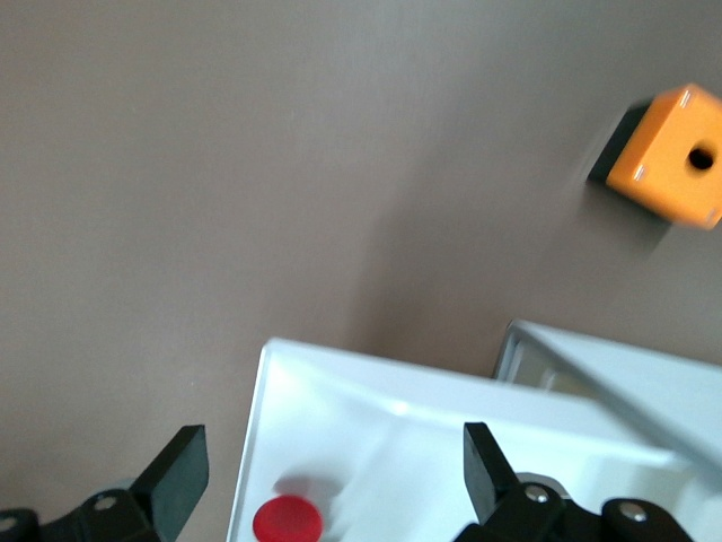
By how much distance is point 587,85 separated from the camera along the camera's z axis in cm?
36.0

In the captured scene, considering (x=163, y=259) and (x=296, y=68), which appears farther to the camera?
(x=163, y=259)

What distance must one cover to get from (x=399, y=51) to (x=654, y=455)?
322 millimetres

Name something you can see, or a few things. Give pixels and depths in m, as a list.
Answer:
- drawer [385,442]: 0.249 m
- red cap [285,521]: 0.239 m

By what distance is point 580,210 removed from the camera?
1.243 ft

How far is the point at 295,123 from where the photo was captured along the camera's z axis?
360mm

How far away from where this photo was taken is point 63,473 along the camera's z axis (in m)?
0.414

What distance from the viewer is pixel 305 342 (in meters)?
0.396

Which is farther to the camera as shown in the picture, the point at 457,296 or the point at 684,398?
the point at 457,296

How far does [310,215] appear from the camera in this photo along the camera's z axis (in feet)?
1.230

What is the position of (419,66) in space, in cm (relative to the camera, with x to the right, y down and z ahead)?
(4.5, -16.8, 35.4)

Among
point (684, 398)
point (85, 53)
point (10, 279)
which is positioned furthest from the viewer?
point (10, 279)

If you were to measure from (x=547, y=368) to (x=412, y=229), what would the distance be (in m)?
0.154

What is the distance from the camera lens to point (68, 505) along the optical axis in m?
0.421

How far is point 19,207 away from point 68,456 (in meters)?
0.235

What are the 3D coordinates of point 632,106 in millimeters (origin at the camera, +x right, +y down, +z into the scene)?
(225, -139, 362)

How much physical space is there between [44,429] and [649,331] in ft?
1.877

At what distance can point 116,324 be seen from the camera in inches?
15.28
